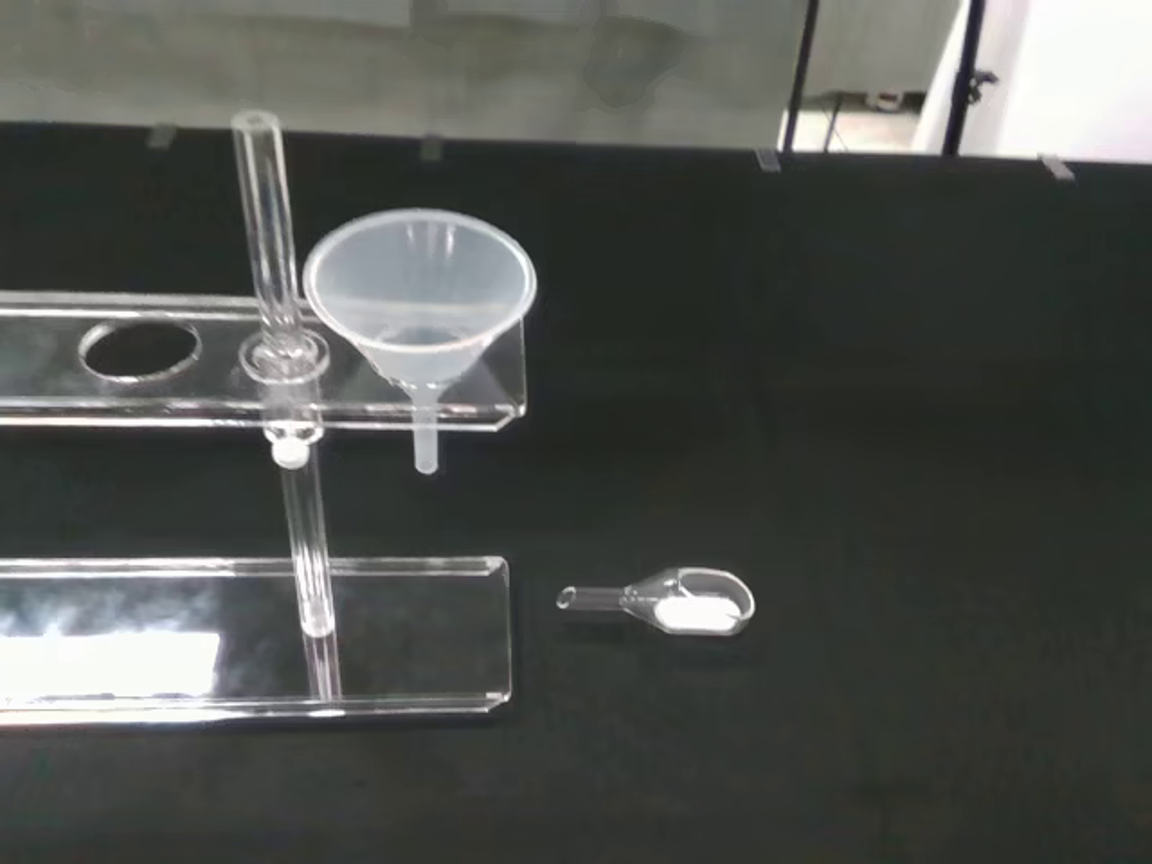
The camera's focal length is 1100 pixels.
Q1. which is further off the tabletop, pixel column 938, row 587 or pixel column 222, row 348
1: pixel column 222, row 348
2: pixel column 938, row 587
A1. 1

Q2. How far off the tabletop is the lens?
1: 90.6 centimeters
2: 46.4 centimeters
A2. 2

